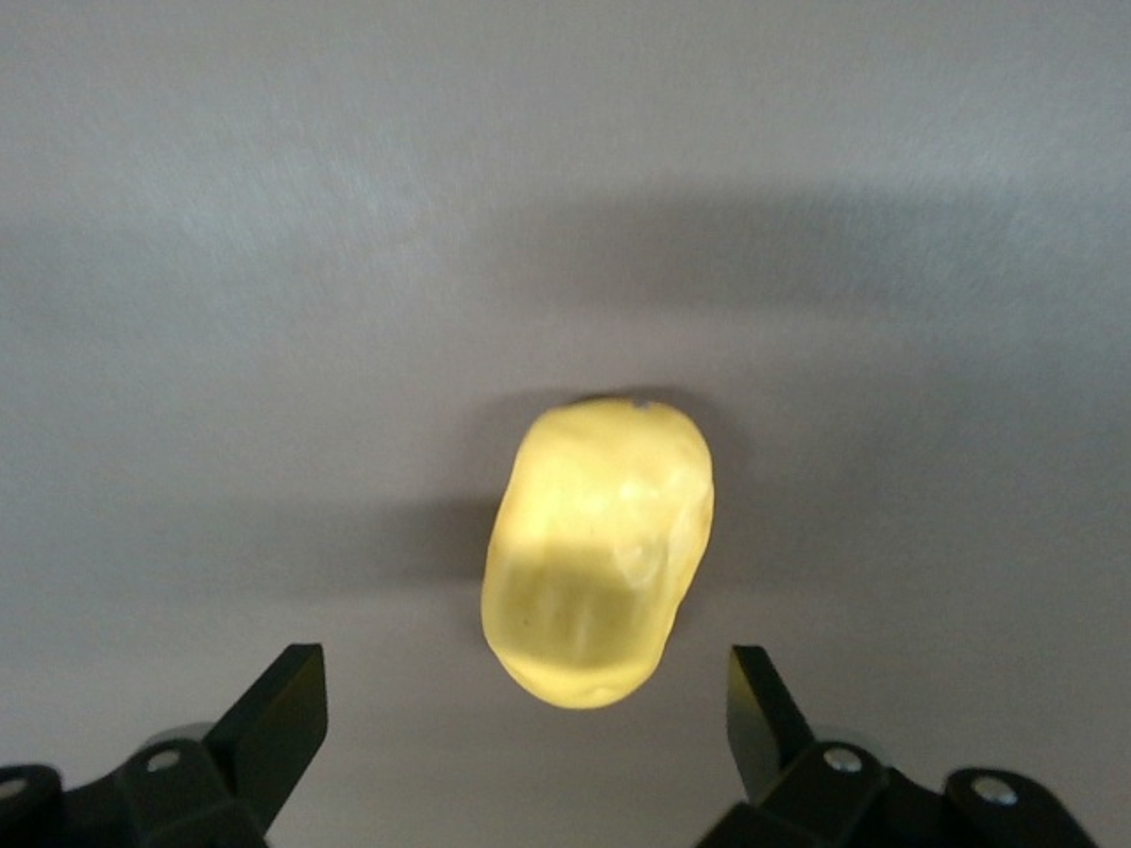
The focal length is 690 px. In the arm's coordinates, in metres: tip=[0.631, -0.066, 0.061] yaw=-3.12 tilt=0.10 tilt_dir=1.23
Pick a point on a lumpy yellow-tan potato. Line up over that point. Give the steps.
Lumpy yellow-tan potato: pixel (603, 525)
Spot straight below the gripper: (535, 649)
Gap right in the picture ≈ 0.019 m
Gap up in the picture ≈ 0.037 m
Picture right, in the arm's axes = (cos(yaw), sin(yaw)) = (cos(-3.12), sin(-3.12)) = (-1.000, -0.022)
Picture up, in the arm's axes = (-sin(yaw), cos(yaw)) = (0.022, -1.000)
Move = gap right × picture right + gap up × picture up = 0.019 × (-1.000, -0.022) + 0.037 × (0.022, -1.000) = (-0.018, -0.037) m
Goal = tip + move = (0.631, -0.066) + (-0.018, -0.037) = (0.613, -0.103) m
Length of the move = √((-0.018)² + (-0.037)²) = 0.041 m
Lined up before moving (within 0.02 m)? 0.041 ≥ 0.02, so no
